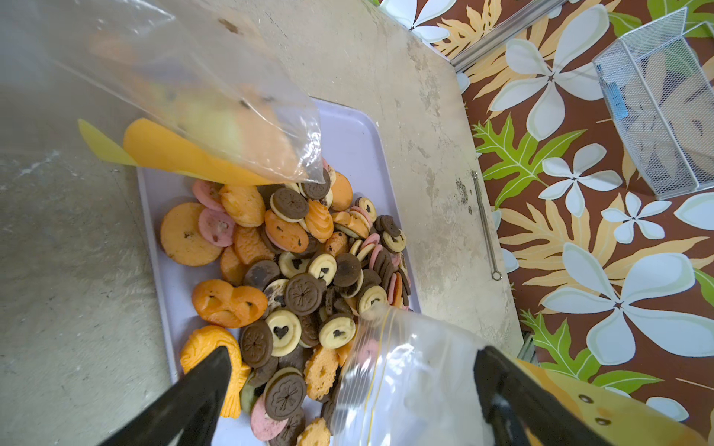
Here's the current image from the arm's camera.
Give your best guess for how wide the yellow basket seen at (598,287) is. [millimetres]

yellow basket not visible

Locate any cookies with one point.

(305,293)

